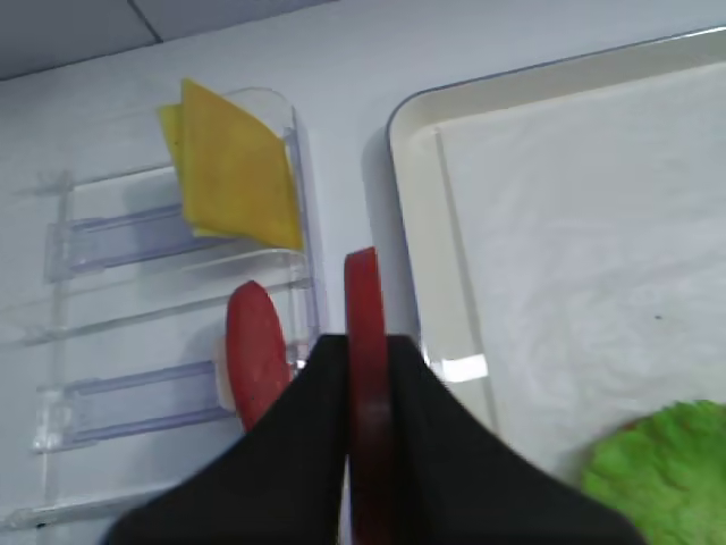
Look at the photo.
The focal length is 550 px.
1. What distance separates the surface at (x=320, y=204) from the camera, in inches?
~14 inches
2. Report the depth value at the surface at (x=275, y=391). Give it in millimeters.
~268 millimeters
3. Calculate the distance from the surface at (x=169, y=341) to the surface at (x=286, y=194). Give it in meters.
~0.12 meters
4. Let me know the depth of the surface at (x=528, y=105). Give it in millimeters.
~351 millimeters
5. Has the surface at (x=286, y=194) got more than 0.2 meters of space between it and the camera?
Yes
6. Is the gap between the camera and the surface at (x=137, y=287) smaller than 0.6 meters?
Yes
